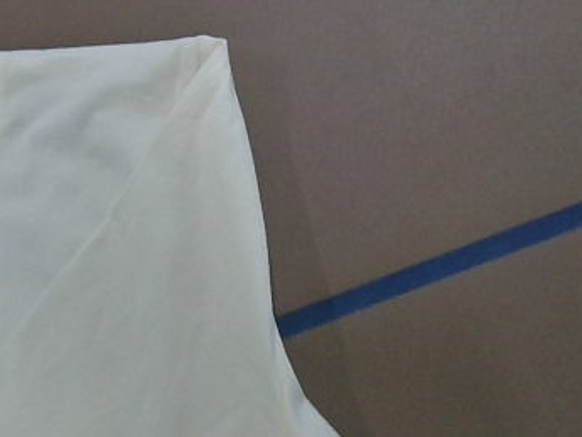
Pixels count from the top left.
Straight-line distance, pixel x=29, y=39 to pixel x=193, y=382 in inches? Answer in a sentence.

Between pixel x=29, y=39 and pixel x=193, y=382, the distance is 7.9 inches.

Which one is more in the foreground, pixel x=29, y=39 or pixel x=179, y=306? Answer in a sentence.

Between pixel x=29, y=39 and pixel x=179, y=306, the one more in the foreground is pixel x=179, y=306.

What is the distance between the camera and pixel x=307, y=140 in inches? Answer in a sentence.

The distance between the lens and pixel x=307, y=140 is 14.3 inches.

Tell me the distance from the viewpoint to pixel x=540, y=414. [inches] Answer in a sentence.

The scene depth at pixel x=540, y=414 is 12.3 inches.

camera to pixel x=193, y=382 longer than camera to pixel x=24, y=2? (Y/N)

N.

